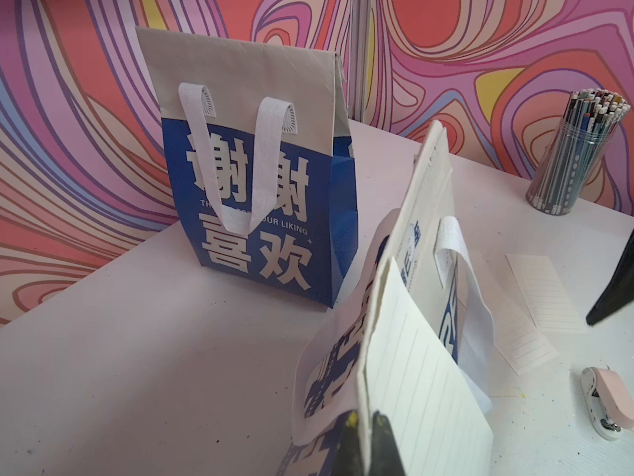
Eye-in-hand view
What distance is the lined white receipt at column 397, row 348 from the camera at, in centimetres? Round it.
Somewhere near 11 centimetres.

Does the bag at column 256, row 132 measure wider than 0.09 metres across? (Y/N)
Y

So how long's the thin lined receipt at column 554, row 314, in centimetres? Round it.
Estimated 13 centimetres.

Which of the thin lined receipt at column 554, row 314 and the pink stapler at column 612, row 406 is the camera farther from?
That would be the thin lined receipt.

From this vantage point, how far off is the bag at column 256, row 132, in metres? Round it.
About 0.29 metres from the camera.

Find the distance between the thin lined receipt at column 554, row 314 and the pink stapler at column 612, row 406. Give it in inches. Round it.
About 5 inches, straight-line.

